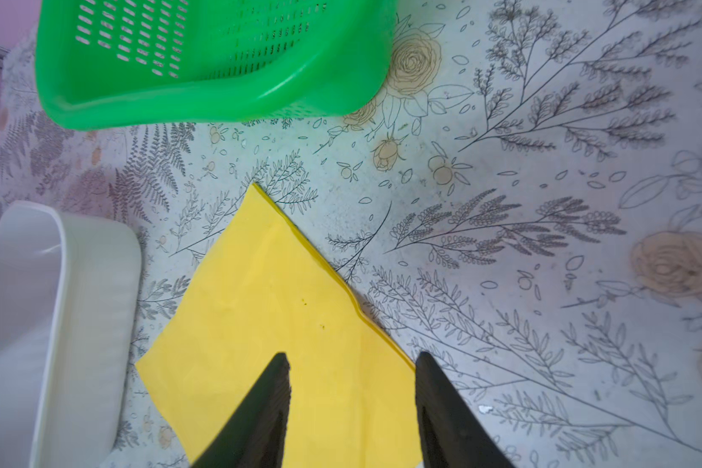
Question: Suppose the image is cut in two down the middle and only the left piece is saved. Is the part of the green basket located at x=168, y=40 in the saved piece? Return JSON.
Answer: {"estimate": "yes"}

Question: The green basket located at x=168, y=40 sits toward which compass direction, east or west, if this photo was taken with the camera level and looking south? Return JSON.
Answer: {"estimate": "east"}

